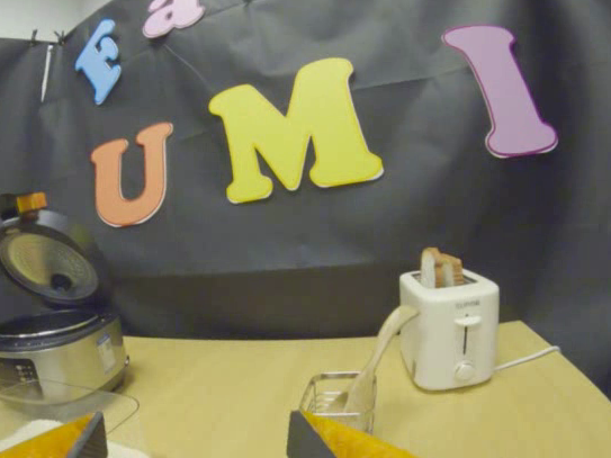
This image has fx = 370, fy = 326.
**Question:** Is it the white toaster located at (450, 330) or pixel (503, 256) that's closer to the camera? Answer in a sentence.
**Answer:** For the white toaster located at (450, 330) versus pixel (503, 256), closer to the camera is the white toaster located at (450, 330).

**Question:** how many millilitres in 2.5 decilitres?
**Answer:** 2.5 decilitres is 250 millilitres.

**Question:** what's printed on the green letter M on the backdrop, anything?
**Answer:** Nothing, and the M is yellow.

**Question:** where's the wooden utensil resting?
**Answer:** It's standing in the small wire basket on the table.

**Question:** When you look at this picture and think about how far things are from the camera, which would you say is nearer, the rice cooker located at (53, 355) or pixel (200, 42)? Answer in a sentence.
**Answer:** Comparing the rice cooker located at (53, 355) with pixel (200, 42), the nearer to the camera is the rice cooker located at (53, 355).

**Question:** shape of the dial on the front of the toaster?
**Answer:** Round

